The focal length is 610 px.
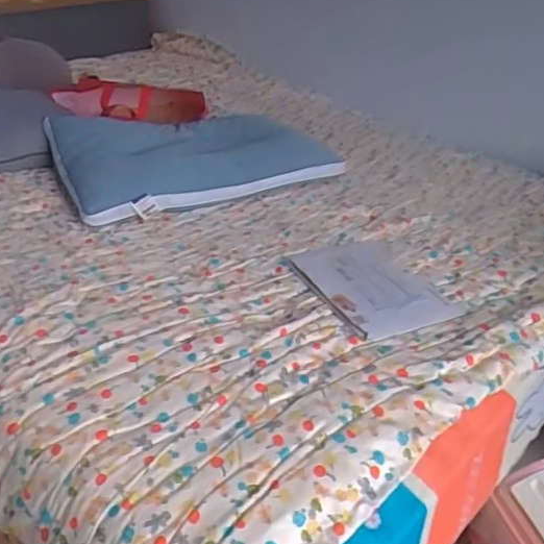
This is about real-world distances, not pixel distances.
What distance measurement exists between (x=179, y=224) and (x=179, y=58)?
1376mm

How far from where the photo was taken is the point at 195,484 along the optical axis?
0.795 m

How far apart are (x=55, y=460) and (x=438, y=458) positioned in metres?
0.548

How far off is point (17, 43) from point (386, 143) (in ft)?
4.303

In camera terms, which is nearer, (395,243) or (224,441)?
(224,441)

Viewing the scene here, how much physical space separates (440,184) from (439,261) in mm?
379

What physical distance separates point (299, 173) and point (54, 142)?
0.642 m

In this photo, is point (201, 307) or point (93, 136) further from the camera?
point (93, 136)

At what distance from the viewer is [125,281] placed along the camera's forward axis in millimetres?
1203

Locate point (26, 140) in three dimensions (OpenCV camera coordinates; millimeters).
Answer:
(-649, -349, 1589)

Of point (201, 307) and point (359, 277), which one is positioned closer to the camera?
point (201, 307)

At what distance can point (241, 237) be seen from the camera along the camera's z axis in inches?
54.48

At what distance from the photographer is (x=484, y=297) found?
1.207 m

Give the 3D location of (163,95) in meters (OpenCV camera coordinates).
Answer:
(-0.340, -0.552, 1.882)

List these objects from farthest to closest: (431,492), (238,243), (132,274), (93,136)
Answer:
1. (93,136)
2. (238,243)
3. (132,274)
4. (431,492)

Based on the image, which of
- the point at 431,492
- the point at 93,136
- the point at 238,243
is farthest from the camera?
the point at 93,136

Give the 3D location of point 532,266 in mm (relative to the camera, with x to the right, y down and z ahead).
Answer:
(557, -12, 1307)

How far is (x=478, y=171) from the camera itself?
170.5 centimetres

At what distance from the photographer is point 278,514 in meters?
0.759

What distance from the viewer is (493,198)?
5.164 feet

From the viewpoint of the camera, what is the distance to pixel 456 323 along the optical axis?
3.668 ft

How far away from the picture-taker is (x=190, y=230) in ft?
4.595

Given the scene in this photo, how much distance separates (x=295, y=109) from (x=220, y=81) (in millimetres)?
364
